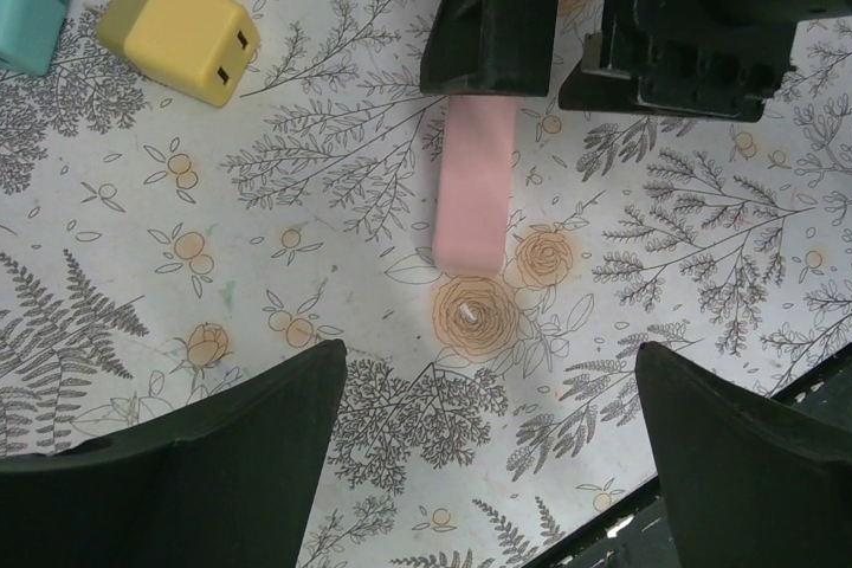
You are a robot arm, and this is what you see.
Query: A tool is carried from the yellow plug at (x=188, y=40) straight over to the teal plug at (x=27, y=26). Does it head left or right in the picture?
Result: left
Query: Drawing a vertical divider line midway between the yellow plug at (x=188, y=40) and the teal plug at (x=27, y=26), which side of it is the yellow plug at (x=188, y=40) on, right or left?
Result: right
